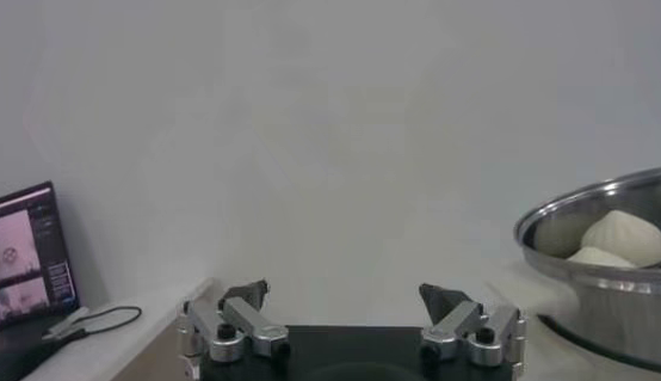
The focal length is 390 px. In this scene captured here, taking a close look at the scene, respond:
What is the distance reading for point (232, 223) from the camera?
2.430 feet

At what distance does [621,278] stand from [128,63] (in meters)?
0.810

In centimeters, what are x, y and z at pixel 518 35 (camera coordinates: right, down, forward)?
(31.1, -25.7, 64.7)

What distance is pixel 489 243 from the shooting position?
2.261 feet

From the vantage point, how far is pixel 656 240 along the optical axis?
1.299ft

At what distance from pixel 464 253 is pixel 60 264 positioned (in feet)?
2.493

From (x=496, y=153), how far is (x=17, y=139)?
921 millimetres

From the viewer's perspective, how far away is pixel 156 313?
603 mm

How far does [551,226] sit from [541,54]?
1.115ft

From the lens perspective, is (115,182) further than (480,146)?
Yes

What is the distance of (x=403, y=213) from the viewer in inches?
27.65

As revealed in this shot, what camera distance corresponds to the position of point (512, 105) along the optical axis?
66.0 cm

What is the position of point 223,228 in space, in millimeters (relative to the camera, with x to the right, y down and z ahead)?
(-203, 72, 743)

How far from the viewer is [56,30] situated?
2.472 ft

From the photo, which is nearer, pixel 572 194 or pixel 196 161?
pixel 572 194

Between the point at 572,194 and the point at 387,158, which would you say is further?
the point at 387,158

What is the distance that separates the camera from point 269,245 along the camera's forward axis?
2.416 feet

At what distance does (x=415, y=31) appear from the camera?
672mm

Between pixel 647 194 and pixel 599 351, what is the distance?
251 millimetres

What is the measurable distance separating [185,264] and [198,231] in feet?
0.237

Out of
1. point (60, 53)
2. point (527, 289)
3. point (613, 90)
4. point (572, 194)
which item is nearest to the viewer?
point (527, 289)

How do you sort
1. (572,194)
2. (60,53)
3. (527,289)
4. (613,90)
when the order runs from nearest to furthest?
(527,289), (572,194), (613,90), (60,53)

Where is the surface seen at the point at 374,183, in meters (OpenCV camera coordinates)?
(0.078, -0.013, 0.704)
